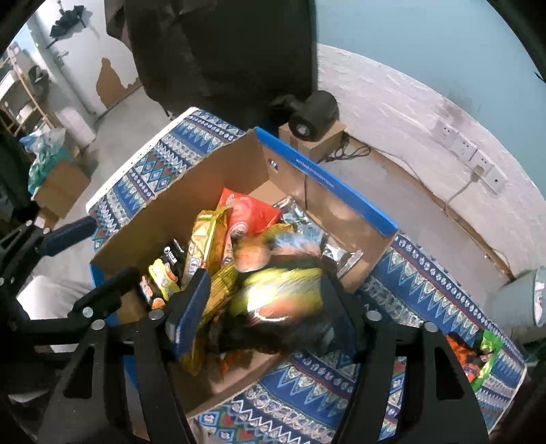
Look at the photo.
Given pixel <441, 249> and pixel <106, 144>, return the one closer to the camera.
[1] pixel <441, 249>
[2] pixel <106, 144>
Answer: [1] pixel <441, 249>
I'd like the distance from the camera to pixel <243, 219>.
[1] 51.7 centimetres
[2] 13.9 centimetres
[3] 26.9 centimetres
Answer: [3] 26.9 centimetres
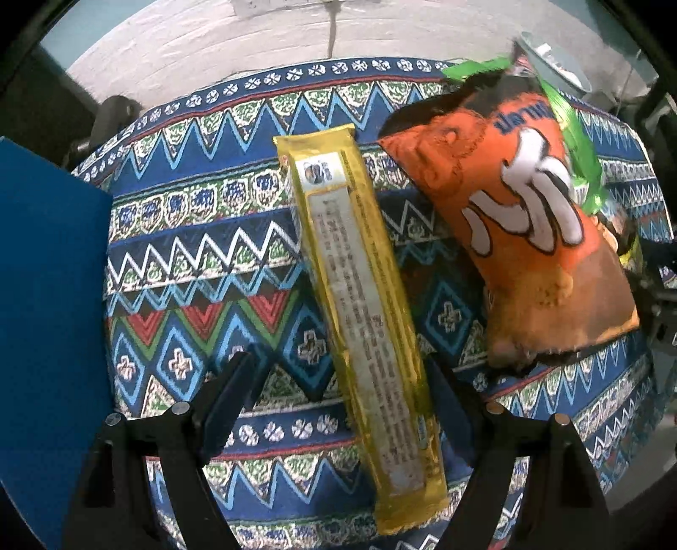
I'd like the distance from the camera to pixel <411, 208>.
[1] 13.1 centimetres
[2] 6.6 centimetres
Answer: [1] 13.1 centimetres
